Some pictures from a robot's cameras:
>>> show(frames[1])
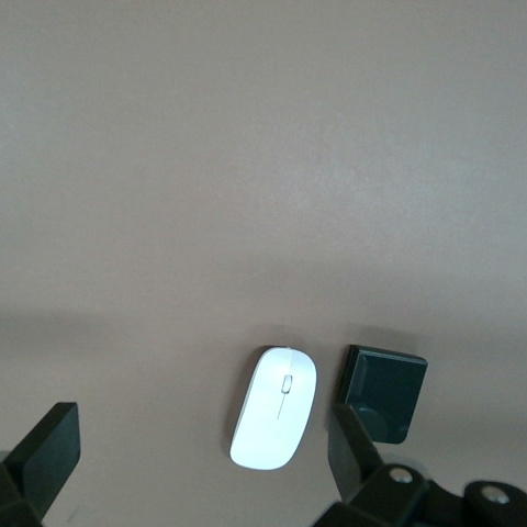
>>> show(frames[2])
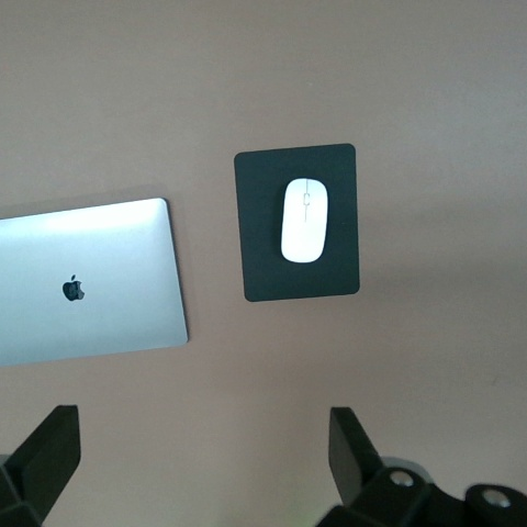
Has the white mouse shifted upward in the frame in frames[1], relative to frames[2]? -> no
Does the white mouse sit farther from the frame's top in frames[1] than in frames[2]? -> yes
